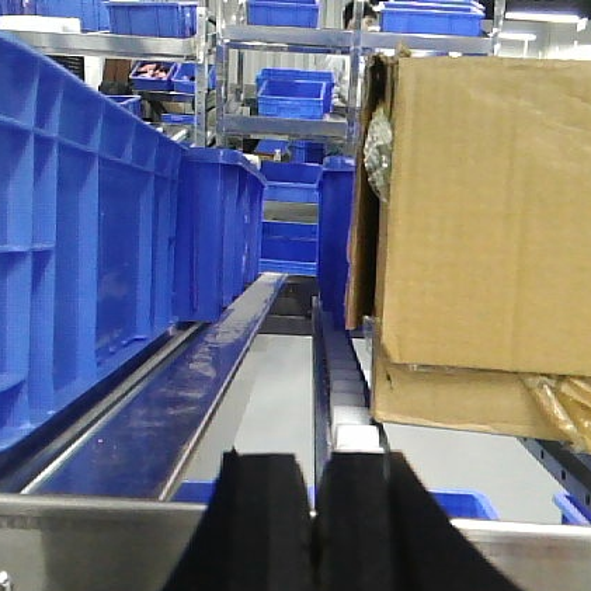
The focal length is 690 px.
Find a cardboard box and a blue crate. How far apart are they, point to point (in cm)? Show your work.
Cardboard box: pixel (566, 223), depth ≈ 35.0 cm
Blue crate: pixel (18, 239), depth ≈ 29.0 cm
Gap across the image ≈ 24.9 cm
Depth gap = 35.0 − 29.0 = 6.0 cm
Distance = √(gap across the image² + depth gap²) = √(24.9² + 6.0²) = 25.6 cm
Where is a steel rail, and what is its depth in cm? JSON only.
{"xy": [18, 576], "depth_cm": 21.2}
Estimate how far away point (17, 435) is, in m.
0.285
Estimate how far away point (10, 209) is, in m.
0.286
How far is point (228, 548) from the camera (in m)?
0.089
